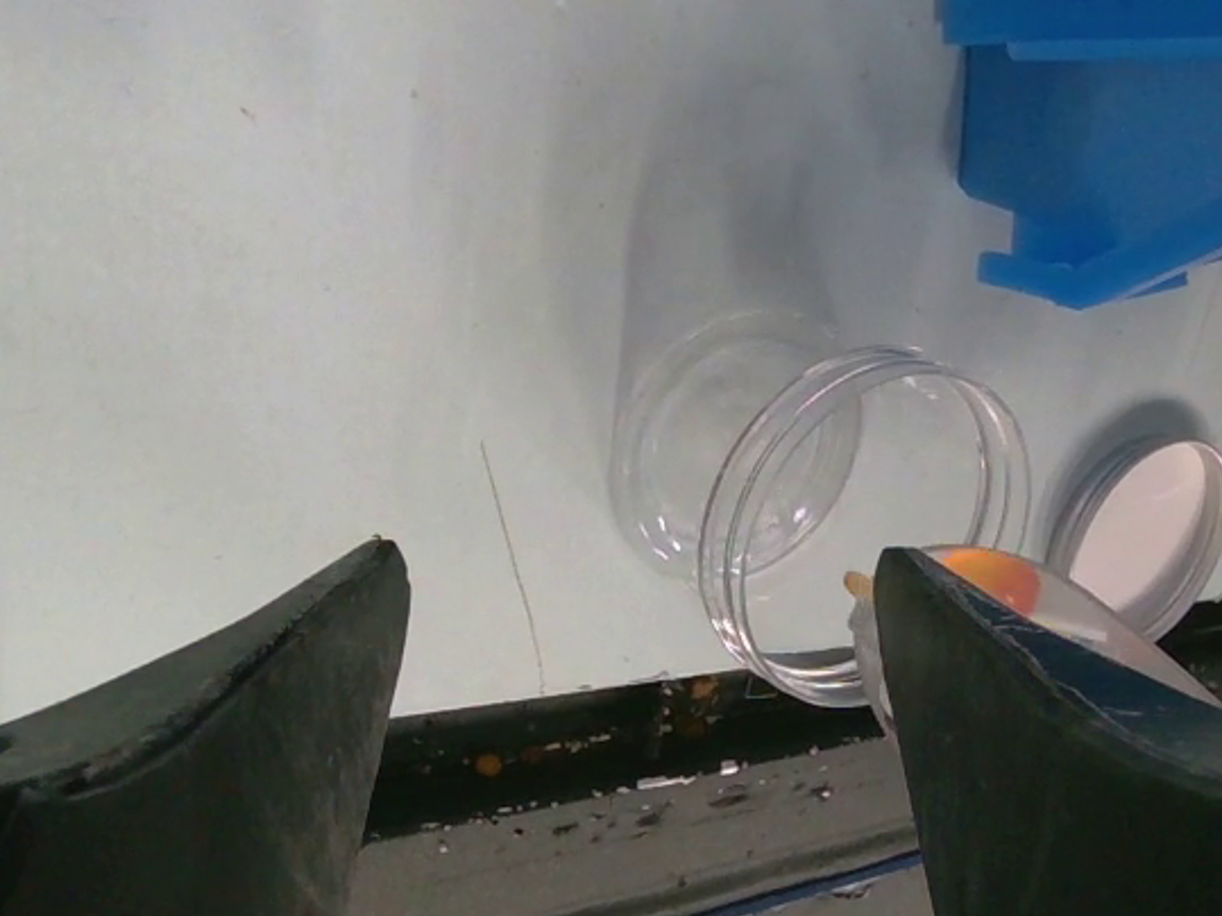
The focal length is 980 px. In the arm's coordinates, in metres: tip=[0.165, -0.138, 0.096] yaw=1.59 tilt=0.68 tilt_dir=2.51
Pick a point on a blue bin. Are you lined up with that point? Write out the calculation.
Blue bin: at (1193, 39)
Spot straight below the gripper: (463, 402)
Offset right in the image ~ 0.124 m
Offset up in the image ~ 0.079 m
Image right, in the arm's axes = (cos(yaw), sin(yaw)) = (cos(1.59), sin(1.59)) = (-0.019, 1.000)
Image up, in the arm's axes = (-sin(yaw), cos(yaw)) = (-1.000, -0.019)
Move = offset right * image right + offset up * image up = 0.124 * (-0.019, 1.000) + 0.079 * (-1.000, -0.019) = (-0.081, 0.122) m
New position = tip + move = (0.165, -0.138) + (-0.081, 0.122) = (0.084, -0.016) m
Length of the move = sqrt((-0.081)**2 + 0.122**2) = 0.146 m
Lined up (within 0.02 m)? 0.146 >= 0.02, so no
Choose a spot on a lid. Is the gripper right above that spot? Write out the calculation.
Lid: at (1148, 515)
Spot straight below the gripper: (463, 402)
Offset right in the image ~ 0.253 m
Offset up in the image ~ -0.079 m
Image right, in the arm's axes = (cos(yaw), sin(yaw)) = (cos(1.59), sin(1.59)) = (-0.019, 1.000)
Image up, in the arm's axes = (-sin(yaw), cos(yaw)) = (-1.000, -0.019)
Move = offset right * image right + offset up * image up = 0.253 * (-0.019, 1.000) + (-0.079) * (-1.000, -0.019) = (0.074, 0.255) m
New position = tip + move = (0.165, -0.138) + (0.074, 0.255) = (0.239, 0.117) m
Length of the move = sqrt(0.074**2 + 0.255**2) = 0.266 m
Lined up (within 0.02 m)? 0.266 >= 0.02, so no
